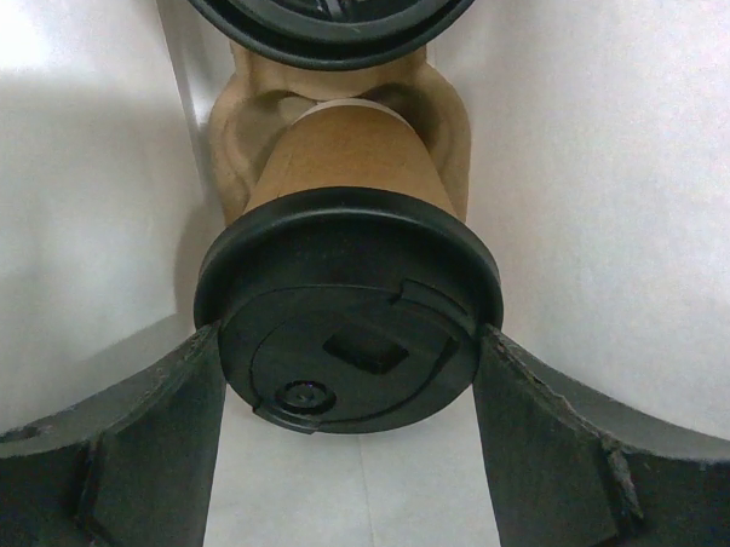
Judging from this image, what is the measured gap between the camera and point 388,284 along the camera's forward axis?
0.403 ft

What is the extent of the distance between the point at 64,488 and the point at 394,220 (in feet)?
0.289

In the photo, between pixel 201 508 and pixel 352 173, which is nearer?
pixel 201 508

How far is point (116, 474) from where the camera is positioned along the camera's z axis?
0.073m

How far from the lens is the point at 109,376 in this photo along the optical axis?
251 millimetres

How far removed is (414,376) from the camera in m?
0.143

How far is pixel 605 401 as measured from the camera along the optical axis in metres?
0.093

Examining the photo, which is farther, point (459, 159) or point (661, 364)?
point (661, 364)

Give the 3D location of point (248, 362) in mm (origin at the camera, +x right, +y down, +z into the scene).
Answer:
(-31, 23, 138)

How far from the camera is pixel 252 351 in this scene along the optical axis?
0.443 feet

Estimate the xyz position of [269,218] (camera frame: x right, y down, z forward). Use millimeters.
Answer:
(-23, -14, 129)

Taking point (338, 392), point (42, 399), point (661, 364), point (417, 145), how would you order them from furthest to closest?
point (661, 364)
point (42, 399)
point (417, 145)
point (338, 392)

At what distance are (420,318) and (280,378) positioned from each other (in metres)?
0.042

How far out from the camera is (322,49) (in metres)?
0.169

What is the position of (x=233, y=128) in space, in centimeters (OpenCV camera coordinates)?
(-5.4, -5.9, 21.3)

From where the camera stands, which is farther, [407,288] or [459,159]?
[459,159]

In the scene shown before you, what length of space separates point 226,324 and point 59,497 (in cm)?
7.3

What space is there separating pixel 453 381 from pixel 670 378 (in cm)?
18.3

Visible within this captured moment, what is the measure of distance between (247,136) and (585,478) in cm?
18.3

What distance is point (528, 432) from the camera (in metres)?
0.097

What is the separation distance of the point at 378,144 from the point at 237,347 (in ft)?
0.264

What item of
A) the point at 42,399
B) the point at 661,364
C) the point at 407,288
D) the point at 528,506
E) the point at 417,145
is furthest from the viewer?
the point at 661,364

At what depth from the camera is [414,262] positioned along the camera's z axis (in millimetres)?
129
